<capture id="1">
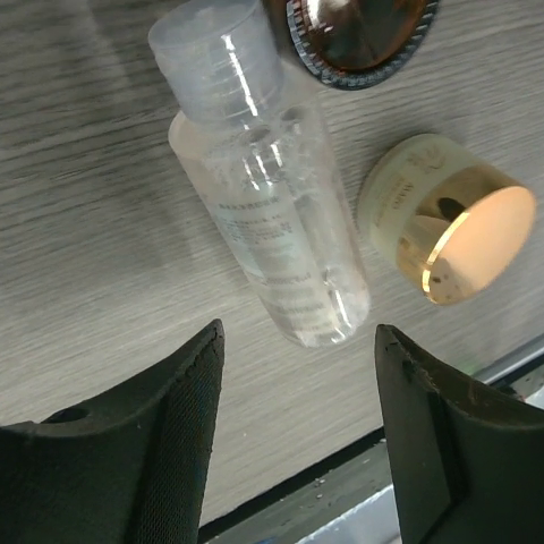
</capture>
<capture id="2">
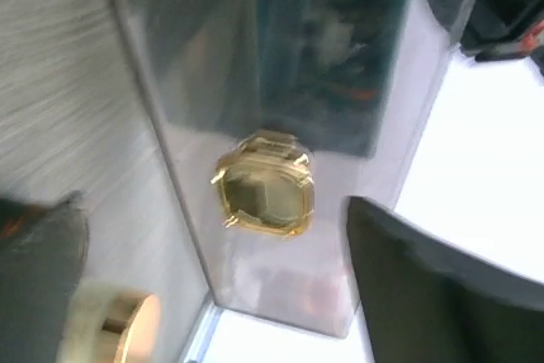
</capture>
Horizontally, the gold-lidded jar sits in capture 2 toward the left.
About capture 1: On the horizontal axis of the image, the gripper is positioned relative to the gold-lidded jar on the left.
